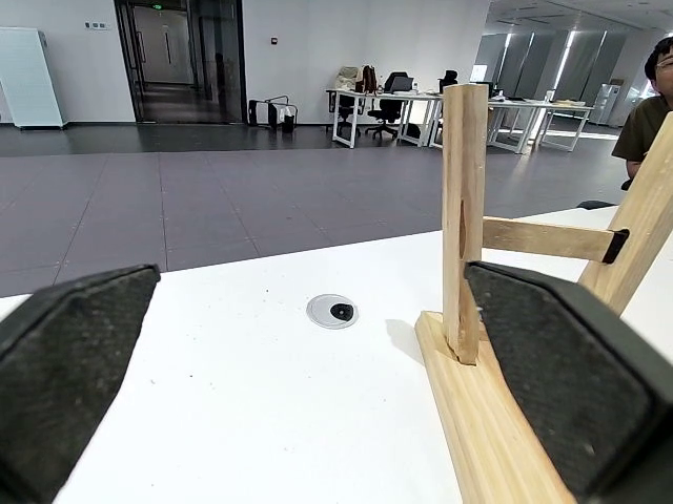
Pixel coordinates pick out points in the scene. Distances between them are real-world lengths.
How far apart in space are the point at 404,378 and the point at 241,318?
0.601ft

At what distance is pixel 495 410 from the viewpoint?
0.256 metres

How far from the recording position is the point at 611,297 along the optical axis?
272mm

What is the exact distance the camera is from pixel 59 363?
0.060 metres

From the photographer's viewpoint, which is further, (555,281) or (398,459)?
(398,459)

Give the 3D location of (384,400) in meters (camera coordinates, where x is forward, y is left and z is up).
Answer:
(0.274, -0.044, -0.118)

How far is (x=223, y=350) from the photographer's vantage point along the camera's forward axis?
0.313 m

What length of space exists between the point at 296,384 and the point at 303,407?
2.5 cm

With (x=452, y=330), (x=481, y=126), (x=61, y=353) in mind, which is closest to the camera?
(x=61, y=353)

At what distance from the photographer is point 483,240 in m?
0.270

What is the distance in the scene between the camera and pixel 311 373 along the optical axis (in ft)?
0.968

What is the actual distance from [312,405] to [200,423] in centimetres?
8.8

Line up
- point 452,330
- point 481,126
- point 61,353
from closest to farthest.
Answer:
point 61,353 < point 481,126 < point 452,330

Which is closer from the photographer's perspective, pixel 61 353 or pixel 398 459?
pixel 61 353

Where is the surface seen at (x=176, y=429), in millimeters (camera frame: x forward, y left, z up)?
(241, 118, -125)

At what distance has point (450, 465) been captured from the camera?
0.227 metres

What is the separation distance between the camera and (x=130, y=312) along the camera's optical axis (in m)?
0.084

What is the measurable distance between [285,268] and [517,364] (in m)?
0.392

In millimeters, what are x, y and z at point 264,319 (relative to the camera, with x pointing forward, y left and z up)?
(356, 77, -62)

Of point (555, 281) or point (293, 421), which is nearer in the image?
point (555, 281)

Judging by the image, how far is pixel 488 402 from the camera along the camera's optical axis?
262 mm

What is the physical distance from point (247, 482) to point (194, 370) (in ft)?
0.377

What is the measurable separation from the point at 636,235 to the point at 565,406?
0.286m
